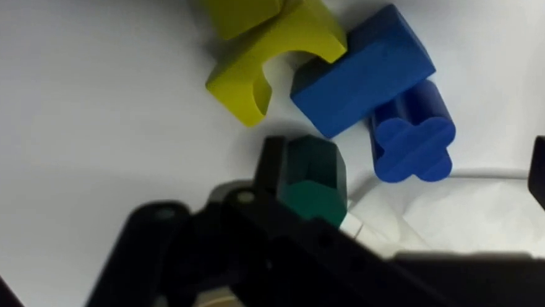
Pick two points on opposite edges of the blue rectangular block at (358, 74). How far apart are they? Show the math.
Actual size ≈ 5.7 cm
Edge pixels: (304, 113), (415, 35)
Size in pixels = √((415 - 304)² + (113 - 35)²) = 136 px
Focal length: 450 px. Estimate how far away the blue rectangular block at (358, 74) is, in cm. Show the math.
Distance = focal length × actual size / size in pixels = 450 × 5.7 / 136 = 18.9 cm
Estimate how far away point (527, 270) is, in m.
0.092
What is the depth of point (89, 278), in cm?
29.9
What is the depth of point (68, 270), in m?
0.295
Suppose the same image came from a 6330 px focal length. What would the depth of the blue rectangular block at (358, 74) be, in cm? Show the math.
Distance = focal length × actual size / size in pixels = 6330 × 5.7 / 136 = 265.3 cm
